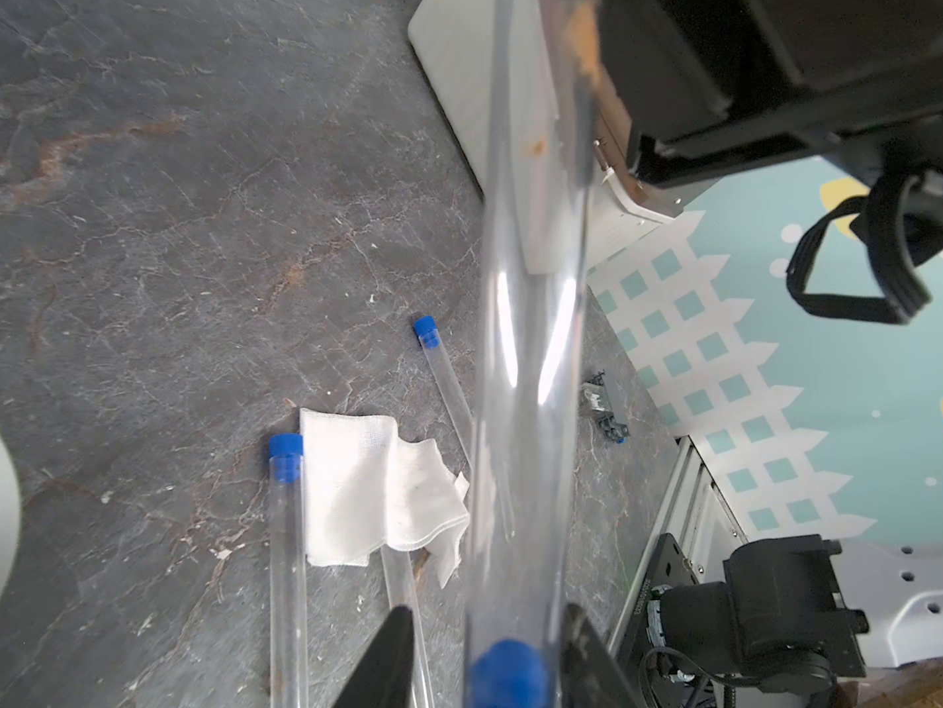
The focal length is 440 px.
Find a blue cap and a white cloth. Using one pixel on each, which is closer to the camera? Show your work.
Blue cap: pixel (425, 328), depth ≈ 32.4 cm
White cloth: pixel (380, 487), depth ≈ 23.8 cm
Compare the depths: 23.8 < 32.4
Closer: white cloth
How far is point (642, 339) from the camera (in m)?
0.638
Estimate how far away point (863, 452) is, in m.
0.536
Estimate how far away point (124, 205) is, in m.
0.217
